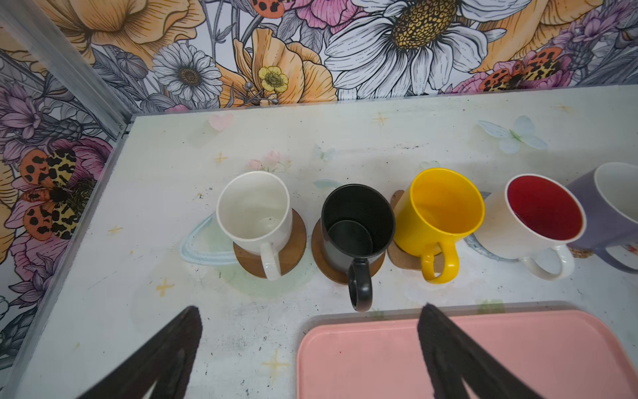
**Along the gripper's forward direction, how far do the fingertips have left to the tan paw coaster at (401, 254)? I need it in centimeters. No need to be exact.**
Something like 19 centimeters.

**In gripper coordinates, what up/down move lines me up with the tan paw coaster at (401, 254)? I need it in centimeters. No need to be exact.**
You'd move 13 centimeters down.

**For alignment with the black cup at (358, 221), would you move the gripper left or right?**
Right for the black cup at (358, 221).

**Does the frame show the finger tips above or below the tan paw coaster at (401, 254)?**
The finger tips appear below the tan paw coaster at (401, 254) in the frame.

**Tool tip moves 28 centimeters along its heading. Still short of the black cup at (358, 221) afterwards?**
No

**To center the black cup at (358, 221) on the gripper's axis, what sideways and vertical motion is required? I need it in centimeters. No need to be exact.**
Go 7 centimeters right and 9 centimeters down.

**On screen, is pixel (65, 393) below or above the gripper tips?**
Pixel (65, 393) appears below the gripper tips in the photo.

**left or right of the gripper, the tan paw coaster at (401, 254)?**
Right, that's it.

